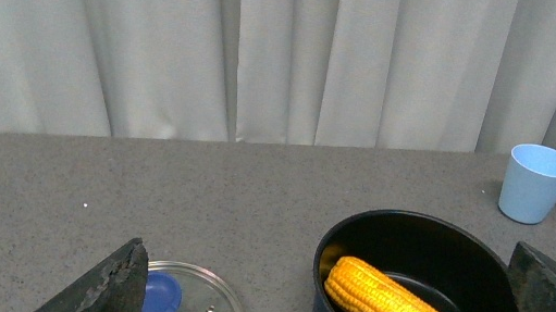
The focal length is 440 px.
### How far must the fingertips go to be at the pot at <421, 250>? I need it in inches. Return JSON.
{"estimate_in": 14.4}

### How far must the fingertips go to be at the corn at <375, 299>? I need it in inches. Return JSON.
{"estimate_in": 11.3}

